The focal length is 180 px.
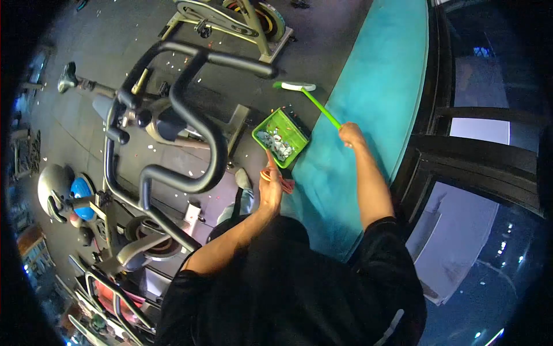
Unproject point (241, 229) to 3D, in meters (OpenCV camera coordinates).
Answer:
(-0.082, 0.124, 0.368)

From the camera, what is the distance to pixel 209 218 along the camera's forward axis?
1288 mm

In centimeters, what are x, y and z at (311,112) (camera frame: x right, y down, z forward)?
(25.2, -46.5, 130.9)

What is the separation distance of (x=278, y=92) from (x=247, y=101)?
0.776 feet

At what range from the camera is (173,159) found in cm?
123.1

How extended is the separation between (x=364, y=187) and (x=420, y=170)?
21.4cm

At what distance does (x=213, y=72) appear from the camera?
1152 mm

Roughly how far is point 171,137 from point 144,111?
27.9 cm

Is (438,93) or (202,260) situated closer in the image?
(202,260)

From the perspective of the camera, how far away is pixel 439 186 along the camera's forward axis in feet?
3.474

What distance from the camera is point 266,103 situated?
120.7 cm

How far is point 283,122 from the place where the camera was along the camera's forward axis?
1183 mm

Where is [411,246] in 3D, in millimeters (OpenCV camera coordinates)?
(1161, 648, 1138)

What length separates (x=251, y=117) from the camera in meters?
1.191

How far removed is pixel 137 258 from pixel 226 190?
845 millimetres

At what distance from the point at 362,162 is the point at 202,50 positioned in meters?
0.492

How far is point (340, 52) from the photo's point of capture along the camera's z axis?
45.63 inches

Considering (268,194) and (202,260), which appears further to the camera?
(268,194)

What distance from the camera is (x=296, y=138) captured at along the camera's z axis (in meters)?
1.214

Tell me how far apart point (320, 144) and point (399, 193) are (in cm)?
65.4
